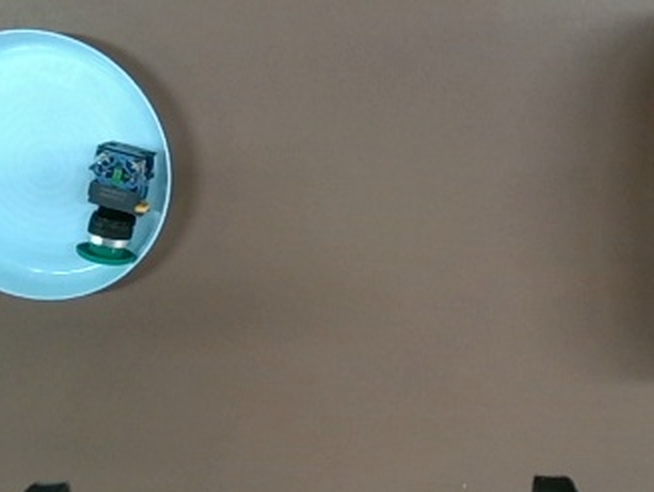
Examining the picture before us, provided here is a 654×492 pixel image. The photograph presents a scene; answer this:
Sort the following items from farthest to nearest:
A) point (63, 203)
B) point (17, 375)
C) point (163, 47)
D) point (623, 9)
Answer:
1. point (17, 375)
2. point (63, 203)
3. point (163, 47)
4. point (623, 9)

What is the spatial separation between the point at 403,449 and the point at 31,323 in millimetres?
287

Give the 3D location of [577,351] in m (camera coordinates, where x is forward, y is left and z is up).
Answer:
(0.547, -0.177, -0.074)

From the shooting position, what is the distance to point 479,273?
1.763ft

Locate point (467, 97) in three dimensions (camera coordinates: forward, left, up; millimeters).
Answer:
(505, -93, 99)

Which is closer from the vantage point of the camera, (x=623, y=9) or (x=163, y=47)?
(x=623, y=9)

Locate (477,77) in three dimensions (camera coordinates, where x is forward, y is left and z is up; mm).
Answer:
(501, -99, 111)

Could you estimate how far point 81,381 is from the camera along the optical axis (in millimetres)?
585

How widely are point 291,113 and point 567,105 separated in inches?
7.21

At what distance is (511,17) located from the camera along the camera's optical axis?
48.8 cm

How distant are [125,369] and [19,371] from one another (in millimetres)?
80

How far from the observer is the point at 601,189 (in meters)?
0.514

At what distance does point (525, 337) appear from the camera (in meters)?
0.547

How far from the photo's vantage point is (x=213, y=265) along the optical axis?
21.72 inches

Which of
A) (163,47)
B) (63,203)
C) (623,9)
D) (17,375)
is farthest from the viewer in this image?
(17,375)

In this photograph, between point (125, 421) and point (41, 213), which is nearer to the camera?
point (41, 213)

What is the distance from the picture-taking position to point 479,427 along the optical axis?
569 millimetres

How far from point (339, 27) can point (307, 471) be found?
324 mm

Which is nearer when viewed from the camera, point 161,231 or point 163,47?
point 163,47

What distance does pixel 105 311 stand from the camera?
0.568 meters

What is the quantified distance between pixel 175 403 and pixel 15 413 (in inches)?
4.84

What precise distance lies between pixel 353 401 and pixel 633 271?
218mm

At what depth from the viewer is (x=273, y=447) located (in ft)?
1.926
